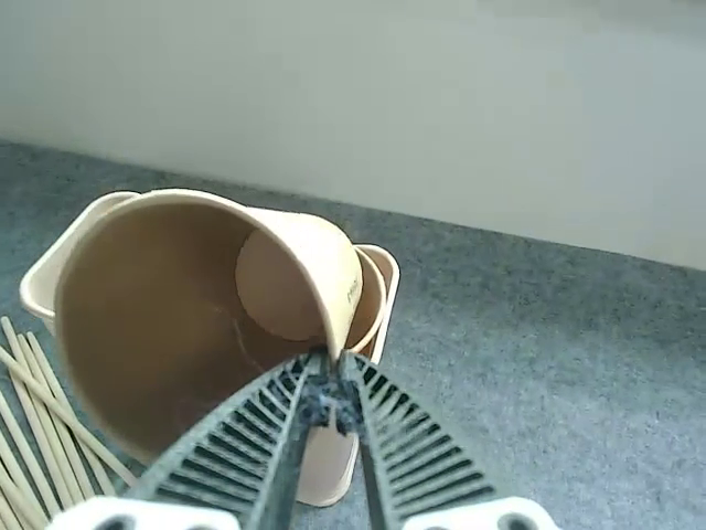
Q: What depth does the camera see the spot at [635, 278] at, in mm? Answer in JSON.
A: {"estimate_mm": 452}
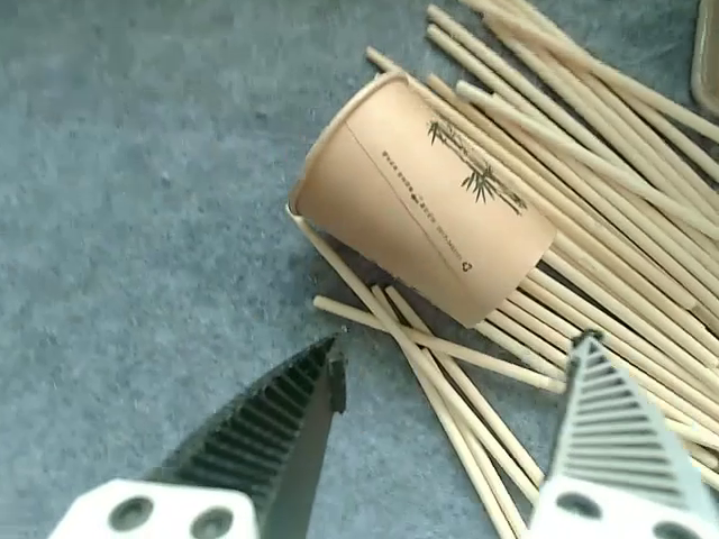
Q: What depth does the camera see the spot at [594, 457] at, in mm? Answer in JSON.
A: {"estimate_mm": 84}
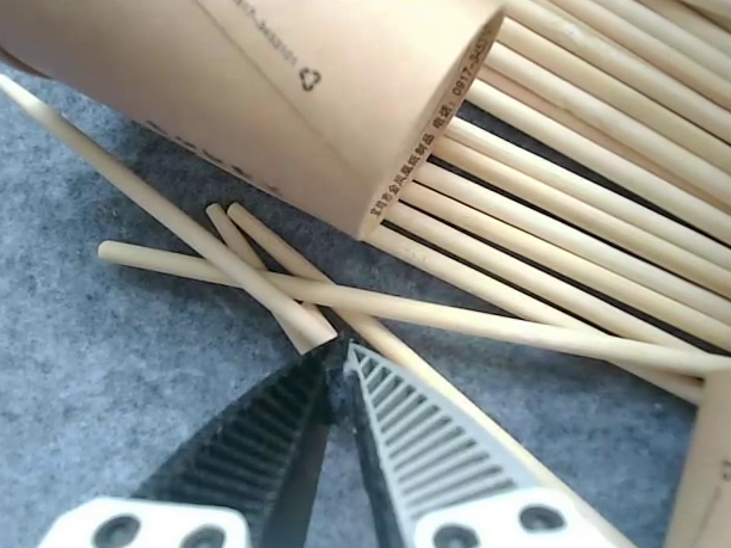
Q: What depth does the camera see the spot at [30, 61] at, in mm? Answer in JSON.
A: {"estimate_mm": 110}
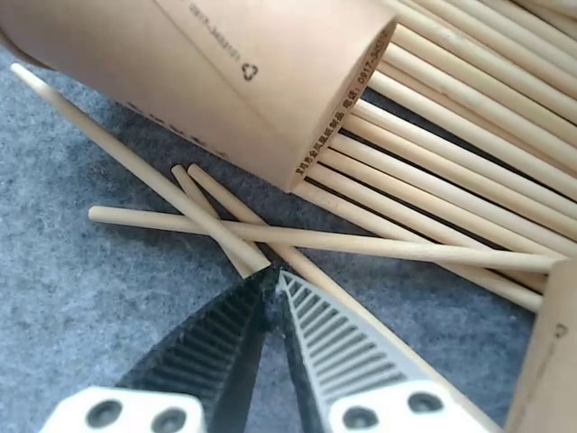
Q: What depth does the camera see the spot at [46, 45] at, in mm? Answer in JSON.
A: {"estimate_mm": 103}
